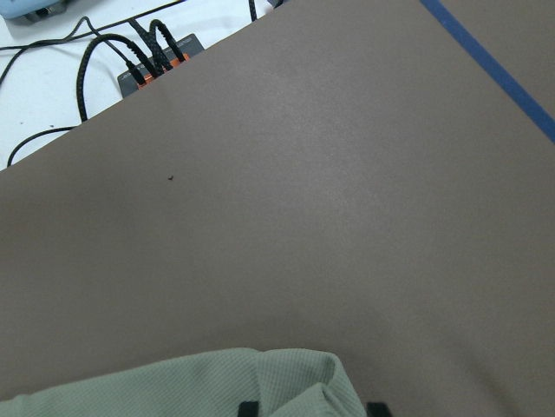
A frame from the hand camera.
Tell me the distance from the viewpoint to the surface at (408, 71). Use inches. 10.4
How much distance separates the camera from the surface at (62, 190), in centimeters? 28.1
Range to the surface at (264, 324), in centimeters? 22.8
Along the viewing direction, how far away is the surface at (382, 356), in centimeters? 21.3
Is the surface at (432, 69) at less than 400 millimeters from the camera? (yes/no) Yes
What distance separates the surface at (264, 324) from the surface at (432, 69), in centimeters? 19.3
